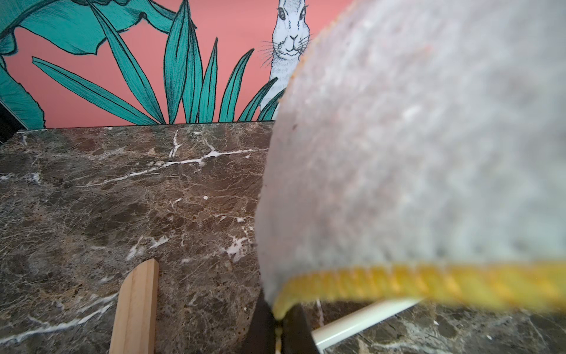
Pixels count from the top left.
**Question:** Estimate the true distance between point x=253, y=240 and point x=174, y=175. Answer in meters. Format: JSON
**Answer:** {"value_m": 0.162}

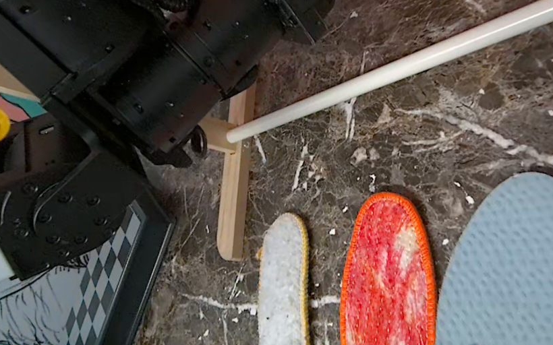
**Question:** Estimate the true distance between point x=286, y=272 and point x=156, y=102. Answer in meters. Format: JSON
**Answer:** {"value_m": 0.180}

